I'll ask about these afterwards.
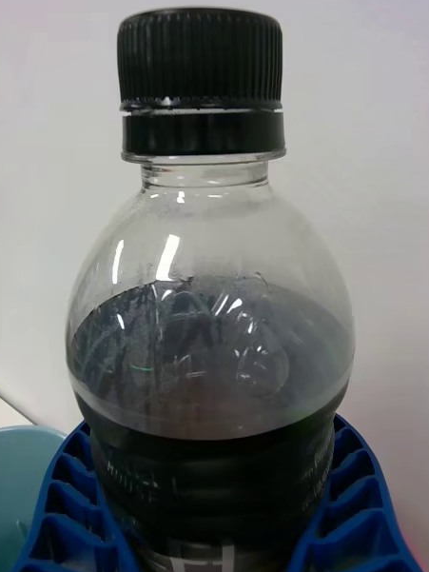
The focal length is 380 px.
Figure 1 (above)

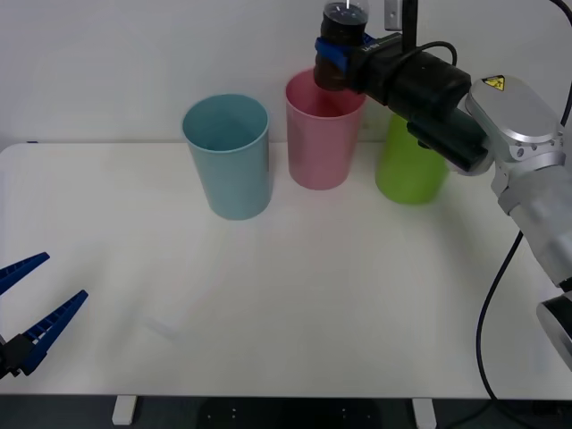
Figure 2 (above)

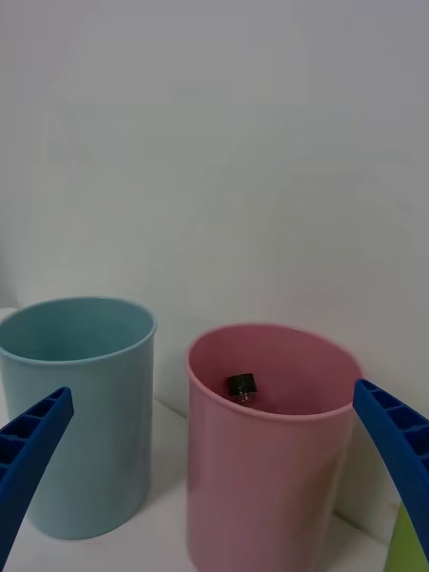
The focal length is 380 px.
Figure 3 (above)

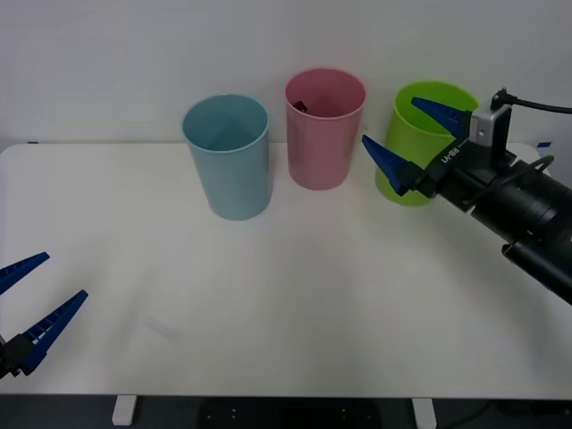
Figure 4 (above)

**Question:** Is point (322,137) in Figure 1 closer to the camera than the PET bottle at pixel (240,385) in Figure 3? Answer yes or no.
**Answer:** Yes.

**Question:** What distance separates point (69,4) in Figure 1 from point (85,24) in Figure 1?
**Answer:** 1.9 cm.

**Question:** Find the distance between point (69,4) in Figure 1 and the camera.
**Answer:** 26.1 cm.

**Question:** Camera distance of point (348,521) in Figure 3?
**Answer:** 43.9 cm.

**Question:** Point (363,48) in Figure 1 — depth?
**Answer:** 17.1 cm.

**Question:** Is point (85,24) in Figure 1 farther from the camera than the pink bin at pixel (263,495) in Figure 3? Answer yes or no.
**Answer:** No.

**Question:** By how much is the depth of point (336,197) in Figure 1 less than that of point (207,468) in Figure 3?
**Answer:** 12.2 cm.

